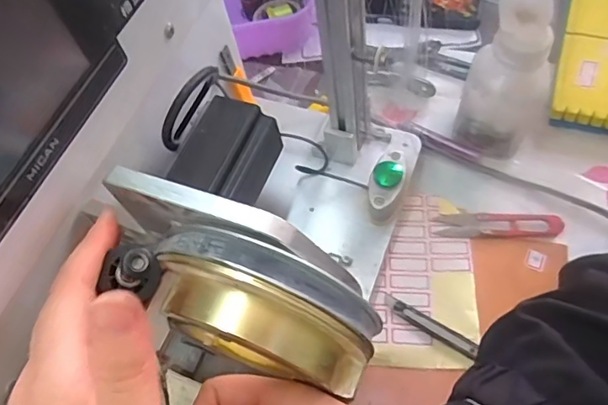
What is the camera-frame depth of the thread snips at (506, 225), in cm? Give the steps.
Opposite edges: (435, 225), (564, 227)
Real span across the view ≈ 10.8 cm
Span in pixels = √((564 - 435)² + (227 - 225)²) = 129 px
Focal length ≈ 520 px
Distance = focal length · real span / span in pixels = 520 · 10.8 / 129 = 43.5 cm
